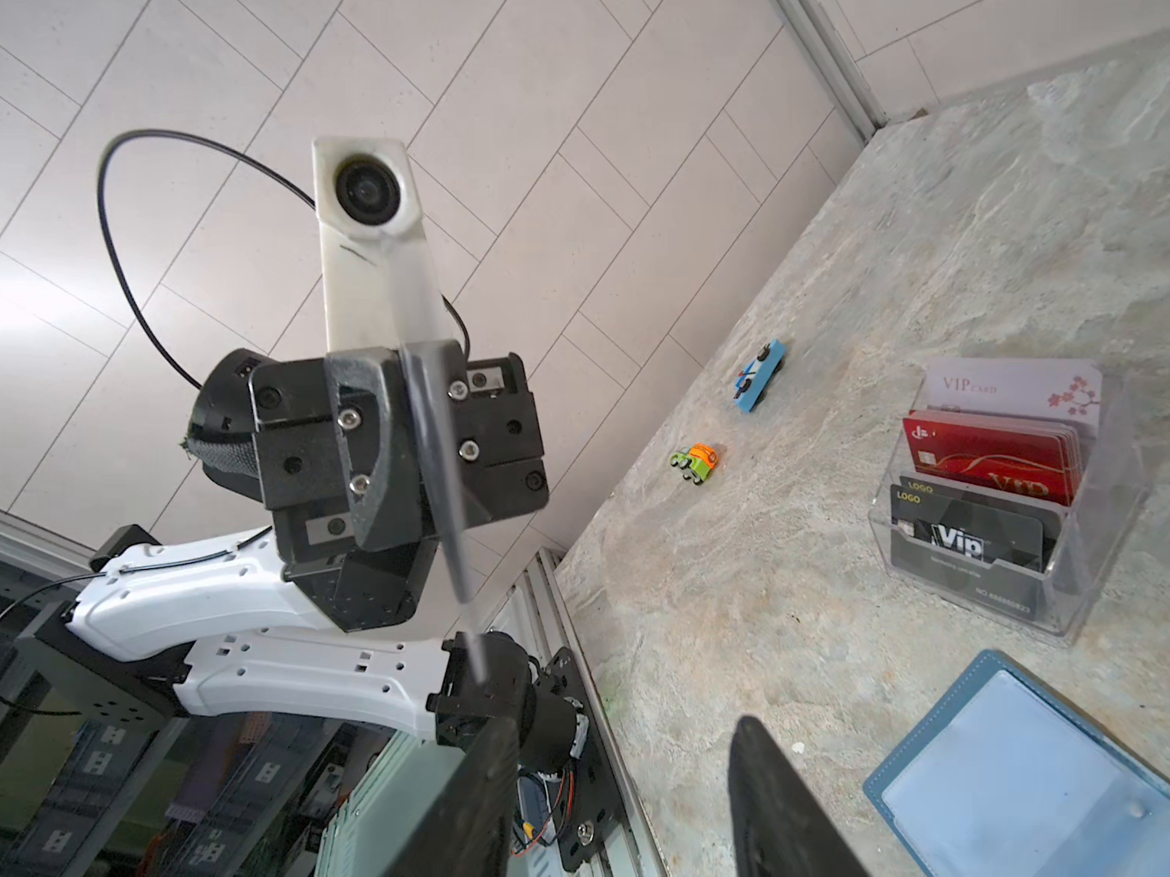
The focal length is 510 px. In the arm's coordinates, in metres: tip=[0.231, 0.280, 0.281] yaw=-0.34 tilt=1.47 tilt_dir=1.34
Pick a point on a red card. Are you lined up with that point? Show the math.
Red card: pixel (1010, 453)
Going straight down, the gripper lands: below the picture
Error right in the picture ≈ 0.106 m
Error up in the picture ≈ 0.181 m
Picture right, in the arm's axes = (cos(yaw), sin(yaw)) = (cos(-0.34), sin(-0.34)) = (0.943, -0.333)
Picture up, in the arm's axes = (-sin(yaw), cos(yaw)) = (0.333, 0.943)
Move = error right · picture right + error up · picture up = 0.106 · (0.943, -0.333) + 0.181 · (0.333, 0.943) = (0.160, 0.135) m
Target = tip + move = (0.231, 0.280) + (0.160, 0.135) = (0.391, 0.415) m
Length of the move = √(0.160² + 0.135²) = 0.209 m
Lined up (within 0.02 m)? 0.209 ≥ 0.02, so no
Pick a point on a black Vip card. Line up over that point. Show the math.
Black Vip card: pixel (989, 534)
Going straight down, the gripper lands: below the picture
Error right in the picture ≈ 0.074 m
Error up in the picture ≈ 0.160 m
Picture right, in the arm's axes = (cos(yaw), sin(yaw)) = (cos(-0.34), sin(-0.34)) = (0.943, -0.333)
Picture up, in the arm's axes = (-sin(yaw), cos(yaw)) = (0.333, 0.943)
Move = error right · picture right + error up · picture up = 0.074 · (0.943, -0.333) + 0.160 · (0.333, 0.943) = (0.123, 0.126) m
Target = tip + move = (0.231, 0.280) + (0.123, 0.126) = (0.354, 0.406) m
Length of the move = √(0.123² + 0.126²) = 0.176 m
Lined up to begin with (within 0.02 m)? 0.176 ≥ 0.02, so no
